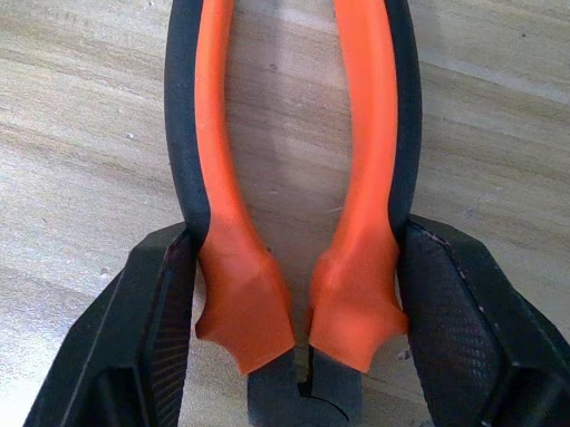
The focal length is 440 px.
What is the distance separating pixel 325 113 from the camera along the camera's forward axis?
109 mm

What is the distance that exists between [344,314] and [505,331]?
3.0cm

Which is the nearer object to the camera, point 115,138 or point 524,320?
point 524,320

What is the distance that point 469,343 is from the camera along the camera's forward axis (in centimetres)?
6.9

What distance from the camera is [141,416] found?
0.06m

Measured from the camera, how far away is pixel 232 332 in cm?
8.6

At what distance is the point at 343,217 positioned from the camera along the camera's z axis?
9.2cm

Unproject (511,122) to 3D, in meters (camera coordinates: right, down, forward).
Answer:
(0.056, -0.023, 0.113)

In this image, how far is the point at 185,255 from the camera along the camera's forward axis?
0.275 feet

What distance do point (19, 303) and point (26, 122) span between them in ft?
0.15

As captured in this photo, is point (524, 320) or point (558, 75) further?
point (558, 75)

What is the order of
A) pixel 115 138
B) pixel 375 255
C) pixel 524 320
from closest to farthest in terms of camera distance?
pixel 524 320, pixel 375 255, pixel 115 138

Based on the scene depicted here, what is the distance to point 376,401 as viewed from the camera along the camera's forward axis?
0.10m

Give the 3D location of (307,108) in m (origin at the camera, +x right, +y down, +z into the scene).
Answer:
(0.005, -0.026, 0.109)

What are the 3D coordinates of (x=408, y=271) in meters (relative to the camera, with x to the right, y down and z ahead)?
(0.025, 0.012, 0.091)

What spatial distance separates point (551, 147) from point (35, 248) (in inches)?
5.15

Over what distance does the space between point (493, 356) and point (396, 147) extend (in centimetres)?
4.3

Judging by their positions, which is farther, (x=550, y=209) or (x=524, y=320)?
(x=550, y=209)

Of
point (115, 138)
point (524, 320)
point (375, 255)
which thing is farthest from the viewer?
point (115, 138)

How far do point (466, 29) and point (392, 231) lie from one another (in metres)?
0.06

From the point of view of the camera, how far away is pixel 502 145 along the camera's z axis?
112mm

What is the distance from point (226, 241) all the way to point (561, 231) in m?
0.08

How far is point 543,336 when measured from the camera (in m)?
0.07
